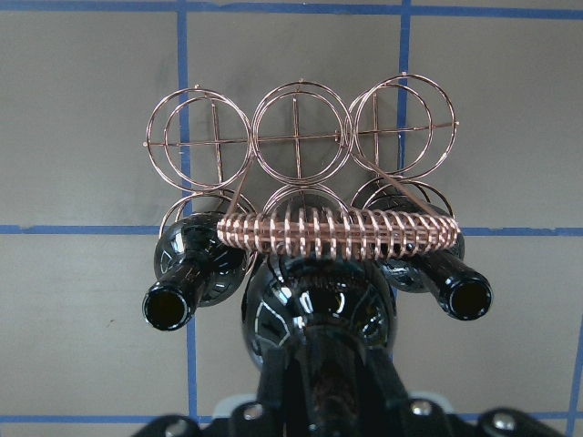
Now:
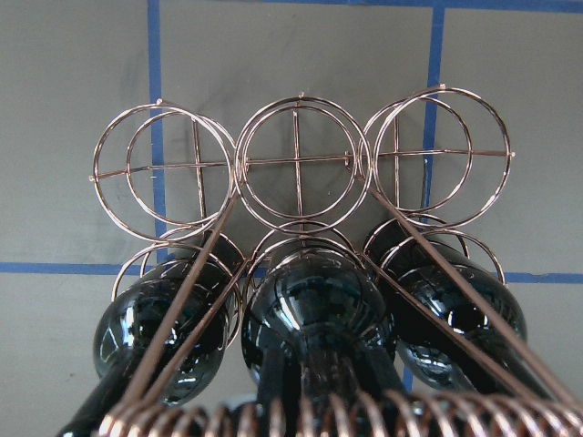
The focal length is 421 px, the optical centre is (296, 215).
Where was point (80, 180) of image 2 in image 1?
[122, 157]
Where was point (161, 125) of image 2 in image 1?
[187, 110]
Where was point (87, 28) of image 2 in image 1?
[129, 35]
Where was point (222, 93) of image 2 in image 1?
[236, 84]
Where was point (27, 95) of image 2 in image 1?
[80, 88]
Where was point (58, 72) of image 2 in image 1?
[105, 69]
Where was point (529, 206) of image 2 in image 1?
[484, 172]
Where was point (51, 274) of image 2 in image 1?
[96, 235]
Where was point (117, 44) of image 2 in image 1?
[153, 47]
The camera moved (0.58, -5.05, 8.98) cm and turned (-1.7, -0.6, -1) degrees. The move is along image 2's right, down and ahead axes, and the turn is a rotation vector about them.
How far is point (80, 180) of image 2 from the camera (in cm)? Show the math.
Same point in image 1: (122, 157)
Lens distortion: small
Without the rotation = (122, 157) rotated by (1.7, 0.6, 1) degrees = (127, 141)
Disparity in x = 127 - 80 = 47 px
Pixels from centre = 127 - 296 = -169 px
Depth = (focal length · move right - pixels from centre · move ahead) / disparity = (421 · 0.58 - (-169) · 8.98) / 47 = (244.18 - (-1517.62)) / 47 = 1761.8 / 47 = 37.5 cm
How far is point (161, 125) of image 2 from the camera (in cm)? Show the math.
Same point in image 1: (187, 110)
Lens distortion: small
Without the rotation = (187, 110) rotated by (1.7, 0.6, 1) degrees = (193, 95)
Disparity in x = 193 - 161 = 32 px
Pixels from centre = 193 - 296 = -103 px
Depth = (focal length · move right - pixels from centre · move ahead) / disparity = (421 · 0.58 - (-103) · 8.98) / 32 = (244.18 - (-924.94)) / 32 = 1169.12 / 32 = 36.5 cm
